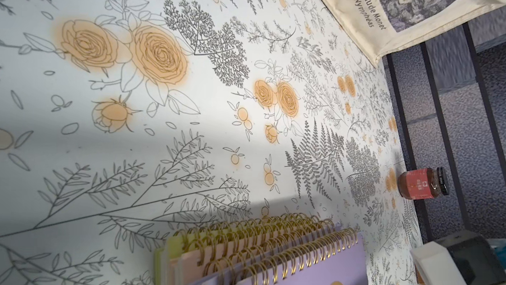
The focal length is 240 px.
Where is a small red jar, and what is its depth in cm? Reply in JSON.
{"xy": [423, 182], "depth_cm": 51.2}
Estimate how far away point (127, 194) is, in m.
0.138
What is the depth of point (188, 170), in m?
0.169
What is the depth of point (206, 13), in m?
0.211
